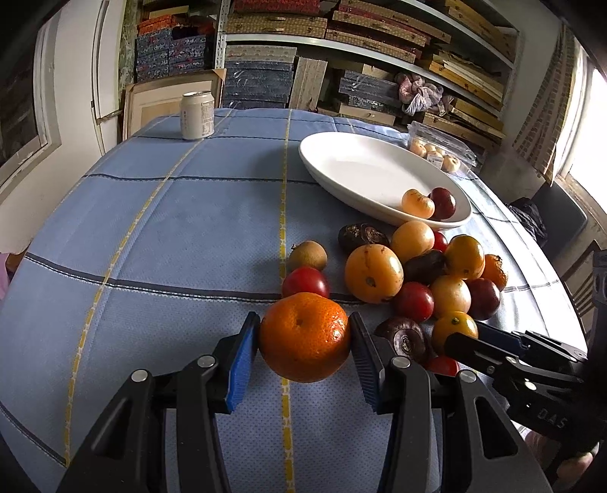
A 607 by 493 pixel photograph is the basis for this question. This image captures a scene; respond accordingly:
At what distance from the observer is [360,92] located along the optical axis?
106.2 centimetres

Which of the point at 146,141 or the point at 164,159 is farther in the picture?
the point at 146,141

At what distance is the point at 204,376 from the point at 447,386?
0.294 ft

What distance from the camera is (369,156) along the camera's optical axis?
36.8 centimetres

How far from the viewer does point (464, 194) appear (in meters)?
0.287

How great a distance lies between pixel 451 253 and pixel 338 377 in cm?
13.2

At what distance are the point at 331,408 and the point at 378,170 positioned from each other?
1.110 ft

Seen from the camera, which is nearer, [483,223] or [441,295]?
[441,295]

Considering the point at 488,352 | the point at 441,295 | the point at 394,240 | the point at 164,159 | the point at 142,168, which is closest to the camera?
the point at 488,352

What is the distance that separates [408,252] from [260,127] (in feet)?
1.330

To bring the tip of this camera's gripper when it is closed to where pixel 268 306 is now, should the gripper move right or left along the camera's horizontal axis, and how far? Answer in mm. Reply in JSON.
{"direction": "left", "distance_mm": 26}

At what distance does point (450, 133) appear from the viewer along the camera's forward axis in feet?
3.705

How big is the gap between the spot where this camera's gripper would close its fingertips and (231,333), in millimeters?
53

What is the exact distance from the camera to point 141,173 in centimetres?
25.7

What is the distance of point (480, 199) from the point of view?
1.268ft

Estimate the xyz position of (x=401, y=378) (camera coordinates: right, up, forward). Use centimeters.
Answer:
(3.4, -4.3, 7.0)

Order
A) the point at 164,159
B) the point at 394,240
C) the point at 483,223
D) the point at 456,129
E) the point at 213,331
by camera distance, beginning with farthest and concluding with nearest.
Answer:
the point at 456,129 > the point at 483,223 > the point at 164,159 > the point at 394,240 > the point at 213,331

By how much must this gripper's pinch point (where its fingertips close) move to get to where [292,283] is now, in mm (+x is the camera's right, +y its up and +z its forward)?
(-8, 18, 22)

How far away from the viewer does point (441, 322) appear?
0.141 meters

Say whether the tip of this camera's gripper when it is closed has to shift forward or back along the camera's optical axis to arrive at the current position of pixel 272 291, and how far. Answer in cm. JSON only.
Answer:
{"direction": "forward", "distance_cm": 4.2}

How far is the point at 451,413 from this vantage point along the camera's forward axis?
2.25 inches

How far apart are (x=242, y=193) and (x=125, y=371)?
0.212 metres

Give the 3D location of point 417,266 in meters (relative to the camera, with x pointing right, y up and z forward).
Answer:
(0.090, -0.007, 0.172)

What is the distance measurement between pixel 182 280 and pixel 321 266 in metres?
0.109

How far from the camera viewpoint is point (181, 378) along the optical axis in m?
0.066

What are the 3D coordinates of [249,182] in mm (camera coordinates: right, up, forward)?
(-67, 91, 268)

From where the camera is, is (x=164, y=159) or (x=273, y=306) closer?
(x=273, y=306)
